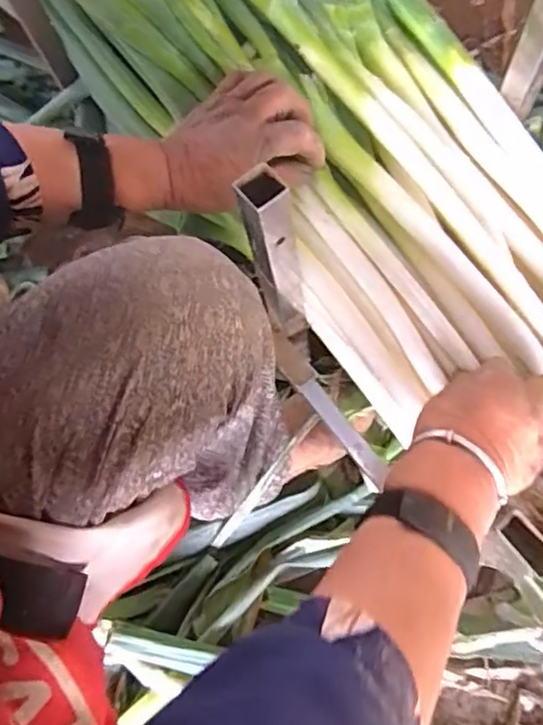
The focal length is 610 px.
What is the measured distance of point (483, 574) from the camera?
2.337ft

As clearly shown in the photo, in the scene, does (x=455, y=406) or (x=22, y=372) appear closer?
(x=22, y=372)

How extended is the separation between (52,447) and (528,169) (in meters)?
0.434

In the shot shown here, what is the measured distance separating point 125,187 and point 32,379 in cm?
17.6

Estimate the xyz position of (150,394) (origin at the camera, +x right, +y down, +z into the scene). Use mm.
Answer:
(-60, 13, 331)

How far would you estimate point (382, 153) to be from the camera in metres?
0.485

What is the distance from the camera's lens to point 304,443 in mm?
684

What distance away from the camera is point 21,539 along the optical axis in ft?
1.180

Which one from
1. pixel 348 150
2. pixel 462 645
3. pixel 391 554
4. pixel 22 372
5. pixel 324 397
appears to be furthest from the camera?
pixel 462 645

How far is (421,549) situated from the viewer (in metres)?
0.302

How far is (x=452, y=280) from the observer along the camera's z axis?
48.6cm

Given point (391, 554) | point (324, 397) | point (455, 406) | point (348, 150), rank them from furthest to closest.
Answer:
1. point (324, 397)
2. point (348, 150)
3. point (455, 406)
4. point (391, 554)

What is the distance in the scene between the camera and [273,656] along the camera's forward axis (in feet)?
0.883

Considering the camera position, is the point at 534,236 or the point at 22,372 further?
the point at 534,236

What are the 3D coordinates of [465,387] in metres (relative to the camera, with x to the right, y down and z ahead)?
(0.129, 0.013, 0.387)

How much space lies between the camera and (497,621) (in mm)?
672

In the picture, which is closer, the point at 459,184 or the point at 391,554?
the point at 391,554

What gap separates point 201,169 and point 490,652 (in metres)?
0.582

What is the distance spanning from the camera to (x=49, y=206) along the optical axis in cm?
41.8

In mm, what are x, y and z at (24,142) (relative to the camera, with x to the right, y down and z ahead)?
(-158, -148, 408)

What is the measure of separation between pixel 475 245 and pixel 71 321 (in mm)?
320

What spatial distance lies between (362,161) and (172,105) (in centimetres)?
16.5

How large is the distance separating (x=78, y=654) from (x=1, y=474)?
0.357ft
